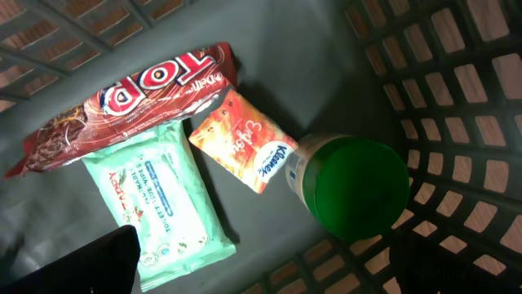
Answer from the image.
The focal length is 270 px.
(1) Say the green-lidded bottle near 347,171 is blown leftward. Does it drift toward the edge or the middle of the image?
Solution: the middle
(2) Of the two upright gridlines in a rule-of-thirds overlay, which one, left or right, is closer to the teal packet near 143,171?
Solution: left
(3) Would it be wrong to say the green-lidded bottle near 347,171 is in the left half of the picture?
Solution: yes
